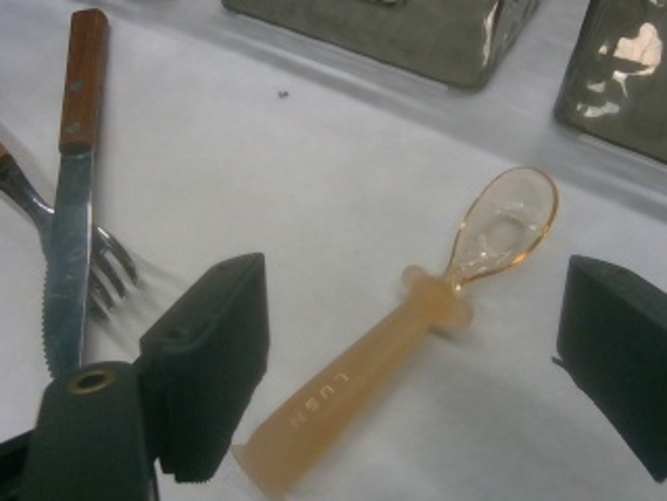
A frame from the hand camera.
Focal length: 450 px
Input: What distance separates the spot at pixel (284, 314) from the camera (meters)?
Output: The depth is 0.16 m.
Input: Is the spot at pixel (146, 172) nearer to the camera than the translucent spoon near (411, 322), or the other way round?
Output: The translucent spoon near (411, 322) sits closer.
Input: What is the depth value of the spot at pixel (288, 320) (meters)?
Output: It's roughly 0.16 m from the lens.
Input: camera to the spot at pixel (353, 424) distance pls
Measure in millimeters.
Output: It's 137 mm away.
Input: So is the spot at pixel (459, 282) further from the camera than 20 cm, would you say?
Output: no
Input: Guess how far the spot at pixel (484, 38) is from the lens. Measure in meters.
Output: It's roughly 0.17 m from the lens.
